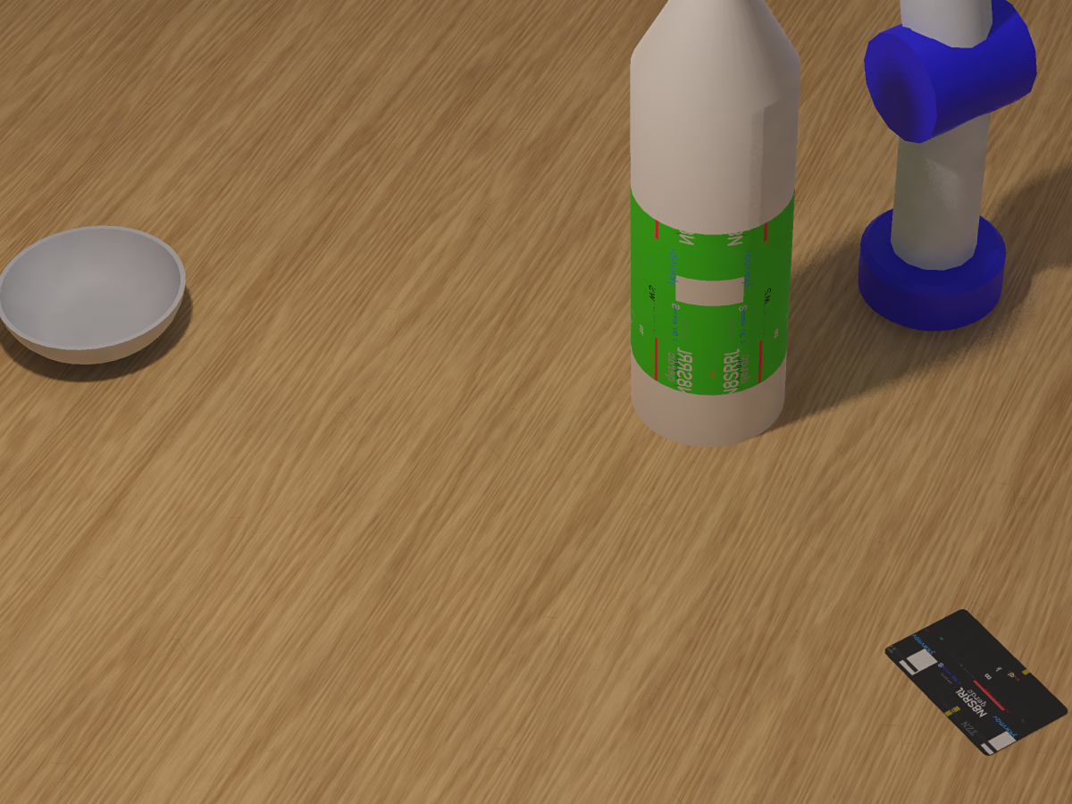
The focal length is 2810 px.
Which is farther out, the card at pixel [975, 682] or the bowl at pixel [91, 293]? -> The bowl.
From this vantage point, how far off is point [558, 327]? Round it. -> ~1.7 m.
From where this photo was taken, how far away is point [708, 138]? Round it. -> ~1.4 m.
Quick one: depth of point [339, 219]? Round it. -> ~1.7 m.
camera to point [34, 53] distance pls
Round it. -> ~1.9 m.
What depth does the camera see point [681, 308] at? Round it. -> ~1.5 m.
